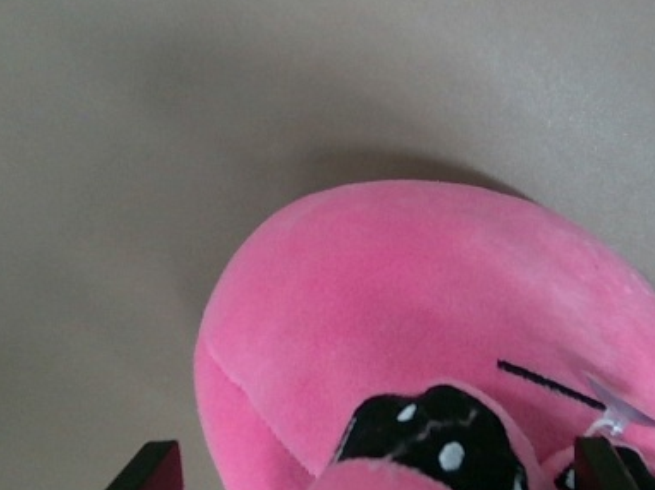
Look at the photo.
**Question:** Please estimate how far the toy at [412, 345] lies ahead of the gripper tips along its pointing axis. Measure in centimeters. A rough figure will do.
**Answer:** 2 cm.

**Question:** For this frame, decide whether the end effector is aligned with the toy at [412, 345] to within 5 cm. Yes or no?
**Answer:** Yes.

